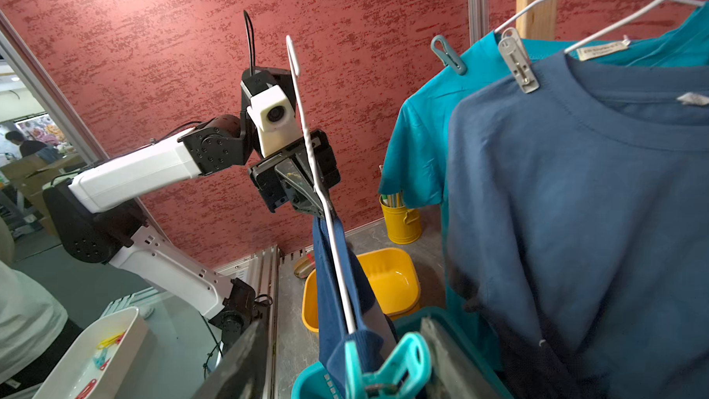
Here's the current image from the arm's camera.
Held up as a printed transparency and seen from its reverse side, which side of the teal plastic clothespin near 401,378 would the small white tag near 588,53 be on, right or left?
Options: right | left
left
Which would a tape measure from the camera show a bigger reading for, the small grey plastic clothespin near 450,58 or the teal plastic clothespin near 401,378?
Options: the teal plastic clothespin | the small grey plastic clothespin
the small grey plastic clothespin
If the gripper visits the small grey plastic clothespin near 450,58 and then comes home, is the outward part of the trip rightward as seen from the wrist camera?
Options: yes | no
yes
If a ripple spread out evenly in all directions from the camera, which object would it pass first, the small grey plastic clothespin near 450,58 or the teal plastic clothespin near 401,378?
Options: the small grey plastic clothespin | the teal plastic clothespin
the teal plastic clothespin
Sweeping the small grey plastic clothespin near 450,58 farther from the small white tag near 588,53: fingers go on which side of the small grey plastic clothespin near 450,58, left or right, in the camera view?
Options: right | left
right
